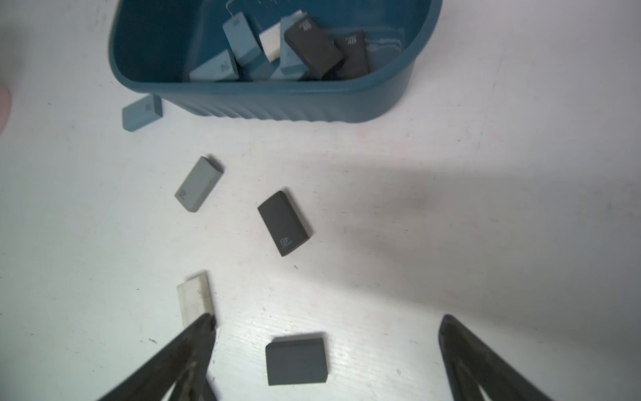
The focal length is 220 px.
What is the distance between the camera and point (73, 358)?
228 millimetres

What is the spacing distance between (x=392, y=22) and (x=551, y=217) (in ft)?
0.585

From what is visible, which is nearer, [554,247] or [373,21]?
[554,247]

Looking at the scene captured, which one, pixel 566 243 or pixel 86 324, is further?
pixel 86 324

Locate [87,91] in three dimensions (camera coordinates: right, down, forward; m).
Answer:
(-0.299, -0.127, 0.285)

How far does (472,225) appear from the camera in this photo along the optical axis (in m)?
0.155

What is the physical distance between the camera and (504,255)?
148 mm

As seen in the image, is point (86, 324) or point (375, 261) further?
point (86, 324)

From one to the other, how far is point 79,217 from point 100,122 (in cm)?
10.7

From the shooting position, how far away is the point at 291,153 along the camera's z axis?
0.197 m

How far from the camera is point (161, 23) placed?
0.684ft

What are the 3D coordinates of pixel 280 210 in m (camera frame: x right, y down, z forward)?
(-0.034, 0.008, 0.184)

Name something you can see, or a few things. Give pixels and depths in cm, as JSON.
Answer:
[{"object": "black eraser", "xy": [296, 360], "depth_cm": 16.4}]

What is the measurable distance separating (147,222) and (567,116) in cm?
35.9

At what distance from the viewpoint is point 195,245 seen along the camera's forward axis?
210mm

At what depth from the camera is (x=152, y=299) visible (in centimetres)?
21.4

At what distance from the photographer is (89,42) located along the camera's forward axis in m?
0.300

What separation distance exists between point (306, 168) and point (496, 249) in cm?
14.7
